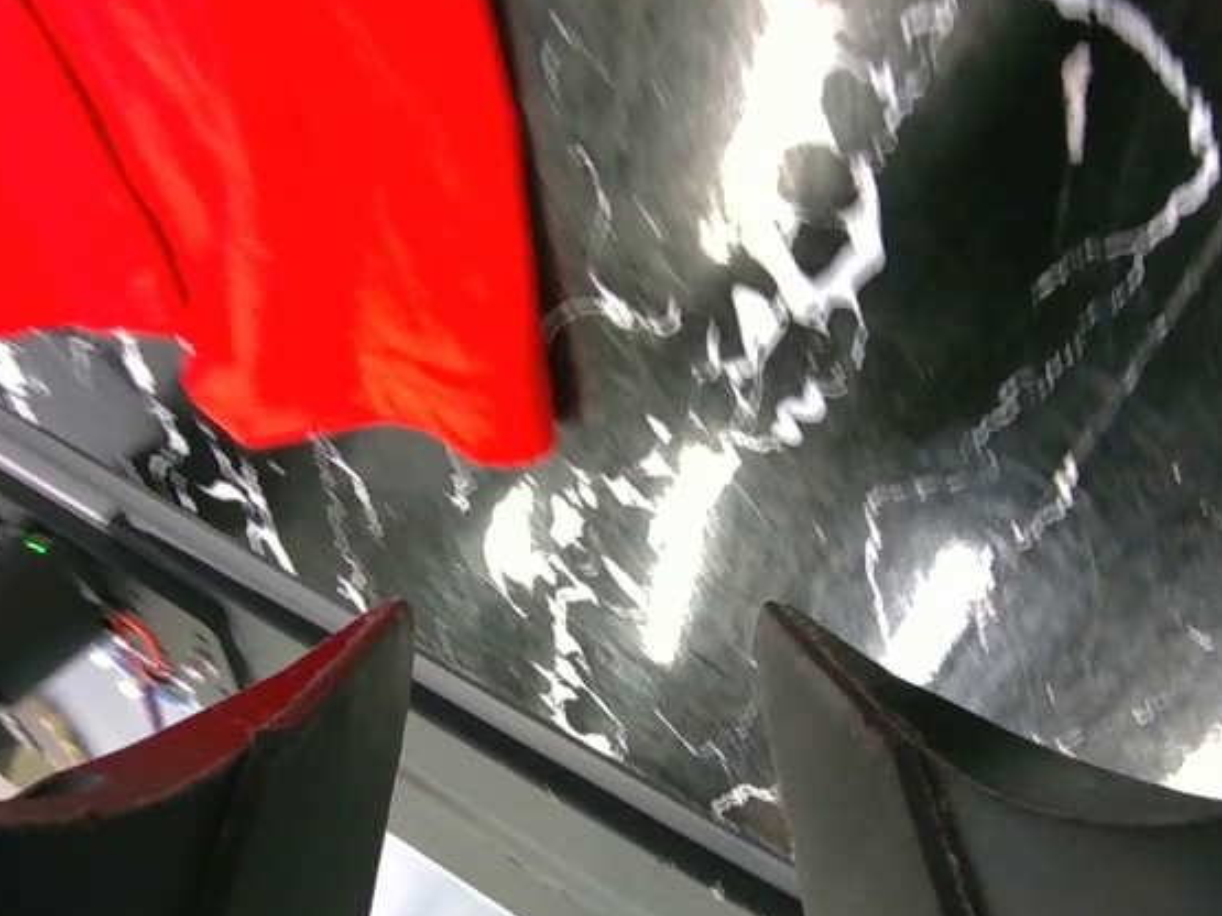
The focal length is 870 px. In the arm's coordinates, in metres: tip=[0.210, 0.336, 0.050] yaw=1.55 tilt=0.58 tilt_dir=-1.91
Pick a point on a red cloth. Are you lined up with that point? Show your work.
Red cloth: at (263, 170)
Spot straight below the gripper: (691, 494)
Gap right in the image ≈ -0.078 m
Gap up in the image ≈ 0.059 m
Image right, in the arm's axes = (cos(yaw), sin(yaw)) = (cos(1.55), sin(1.55)) = (0.021, 1.000)
Image up, in the arm's axes = (-sin(yaw), cos(yaw)) = (-1.000, 0.021)
Move = gap right × image right + gap up × image up = -0.078 × (0.021, 1.000) + 0.059 × (-1.000, 0.021) = (-0.061, -0.077) m
Target = tip + move = (0.210, 0.336) + (-0.061, -0.077) = (0.149, 0.259) m
Distance to move = √((-0.061)² + (-0.077)²) = 0.098 m
Lined up (within 0.02 m)? 0.098 ≥ 0.02, so no
